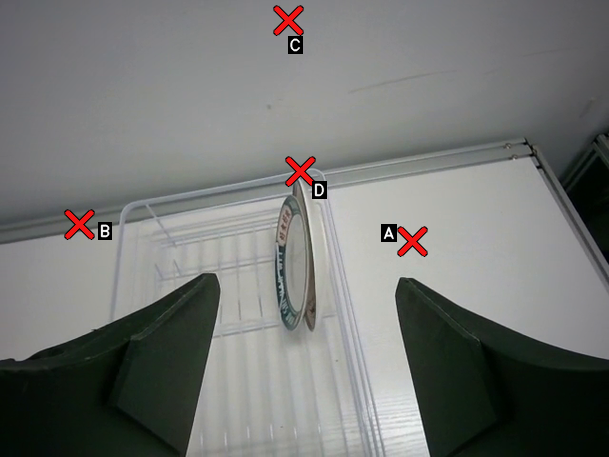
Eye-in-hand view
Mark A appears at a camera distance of 61 centimetres.
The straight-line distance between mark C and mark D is 27 centimetres.
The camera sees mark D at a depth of 69 centimetres.
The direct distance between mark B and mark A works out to 61 centimetres.
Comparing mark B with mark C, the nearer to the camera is mark C.
